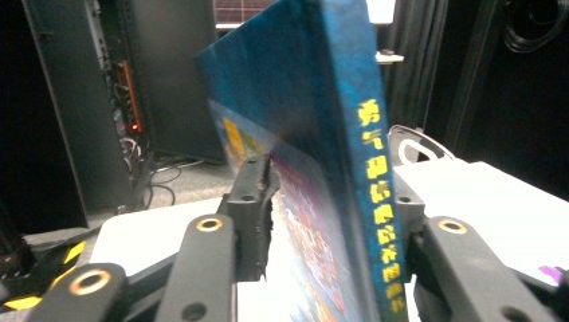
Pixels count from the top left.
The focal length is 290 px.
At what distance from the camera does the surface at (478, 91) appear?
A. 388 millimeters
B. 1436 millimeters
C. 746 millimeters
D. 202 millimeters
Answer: B
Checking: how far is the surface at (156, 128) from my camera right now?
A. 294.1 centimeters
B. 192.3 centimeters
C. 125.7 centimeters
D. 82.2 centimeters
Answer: B
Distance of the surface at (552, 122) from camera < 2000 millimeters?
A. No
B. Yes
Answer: B
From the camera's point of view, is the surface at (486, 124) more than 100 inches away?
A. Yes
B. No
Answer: B
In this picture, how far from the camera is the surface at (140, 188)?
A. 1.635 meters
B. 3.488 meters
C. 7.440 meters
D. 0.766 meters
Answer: A
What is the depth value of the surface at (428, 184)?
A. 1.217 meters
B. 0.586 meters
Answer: B
